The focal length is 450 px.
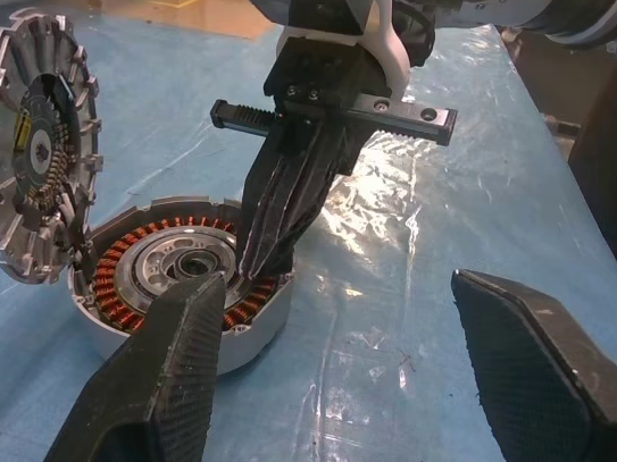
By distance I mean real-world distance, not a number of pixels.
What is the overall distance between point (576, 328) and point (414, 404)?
0.11 meters

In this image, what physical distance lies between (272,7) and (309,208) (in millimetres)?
77

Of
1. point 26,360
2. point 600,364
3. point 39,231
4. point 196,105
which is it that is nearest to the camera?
point 600,364

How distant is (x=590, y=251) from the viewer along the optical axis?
27.1cm

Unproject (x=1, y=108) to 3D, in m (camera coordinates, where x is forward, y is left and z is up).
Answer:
(0.124, 0.088, 0.035)

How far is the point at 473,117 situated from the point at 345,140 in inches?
10.97

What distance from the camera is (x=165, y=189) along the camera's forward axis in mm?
286

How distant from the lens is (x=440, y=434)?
6.57 inches

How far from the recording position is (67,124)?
6.62 inches

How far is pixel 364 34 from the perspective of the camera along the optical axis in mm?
186

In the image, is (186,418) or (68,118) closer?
(186,418)

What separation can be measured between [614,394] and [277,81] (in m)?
0.16

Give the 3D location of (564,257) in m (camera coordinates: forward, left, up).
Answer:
(0.264, -0.148, -0.015)

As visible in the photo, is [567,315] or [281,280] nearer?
[567,315]

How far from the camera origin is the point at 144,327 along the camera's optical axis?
7.5cm

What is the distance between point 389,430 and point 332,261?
0.10 meters

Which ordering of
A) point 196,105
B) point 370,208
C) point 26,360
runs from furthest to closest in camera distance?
point 196,105 > point 370,208 > point 26,360

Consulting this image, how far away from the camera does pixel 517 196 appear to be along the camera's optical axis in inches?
12.41

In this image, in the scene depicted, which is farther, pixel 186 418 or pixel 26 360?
pixel 26 360

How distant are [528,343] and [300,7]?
0.14 m

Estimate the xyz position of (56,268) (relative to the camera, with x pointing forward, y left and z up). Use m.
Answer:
(0.161, 0.093, -0.014)

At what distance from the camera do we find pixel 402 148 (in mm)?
363

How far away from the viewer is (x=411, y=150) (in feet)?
1.18
